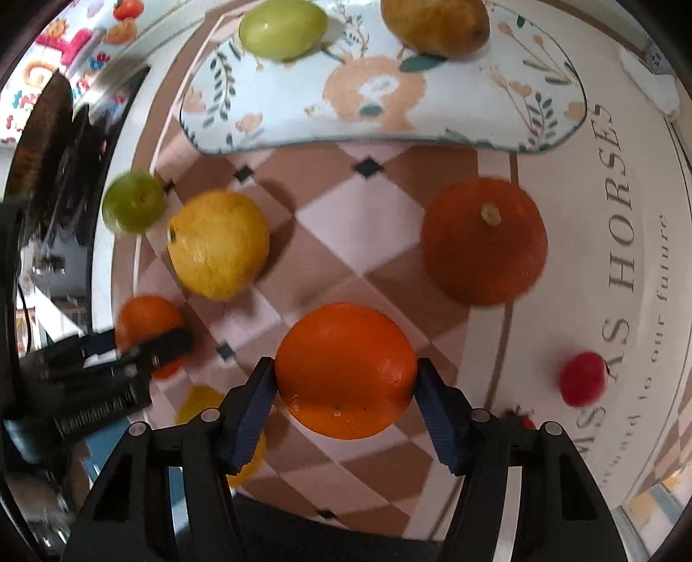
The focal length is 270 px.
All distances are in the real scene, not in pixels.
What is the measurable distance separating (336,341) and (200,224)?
0.08 m

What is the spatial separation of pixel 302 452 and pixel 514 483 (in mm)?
151

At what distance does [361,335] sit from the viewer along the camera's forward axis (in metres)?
0.09

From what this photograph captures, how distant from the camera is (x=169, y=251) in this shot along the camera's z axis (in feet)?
0.35

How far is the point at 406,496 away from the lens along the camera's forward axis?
0.14 m

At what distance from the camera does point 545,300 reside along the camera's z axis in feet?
0.38

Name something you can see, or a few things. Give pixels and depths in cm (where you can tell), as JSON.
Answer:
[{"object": "patterned plate", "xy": [475, 116], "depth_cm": 11.1}, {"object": "small red fruit", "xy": [581, 378]}, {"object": "dark orange fruit", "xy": [484, 240], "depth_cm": 7.6}, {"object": "brownish fruit", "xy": [434, 23]}, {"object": "green fruit", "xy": [283, 26]}]

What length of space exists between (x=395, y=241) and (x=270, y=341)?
9.4 centimetres

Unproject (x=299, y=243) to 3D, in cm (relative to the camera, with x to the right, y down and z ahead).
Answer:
(-2.6, -2.9, 14.9)

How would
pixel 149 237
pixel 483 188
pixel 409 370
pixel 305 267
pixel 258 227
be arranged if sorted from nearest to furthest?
1. pixel 483 188
2. pixel 409 370
3. pixel 258 227
4. pixel 305 267
5. pixel 149 237

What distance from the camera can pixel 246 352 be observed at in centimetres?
16.2

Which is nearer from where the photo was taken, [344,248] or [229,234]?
[229,234]

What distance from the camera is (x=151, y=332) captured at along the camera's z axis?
0.437 ft

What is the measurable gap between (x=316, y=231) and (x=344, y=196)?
25mm

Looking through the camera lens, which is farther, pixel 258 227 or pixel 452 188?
pixel 258 227

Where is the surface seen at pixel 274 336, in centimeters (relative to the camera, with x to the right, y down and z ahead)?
(-4.2, 2.6, 15.6)

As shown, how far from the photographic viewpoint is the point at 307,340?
0.319 ft

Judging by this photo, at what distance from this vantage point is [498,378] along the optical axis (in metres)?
0.12
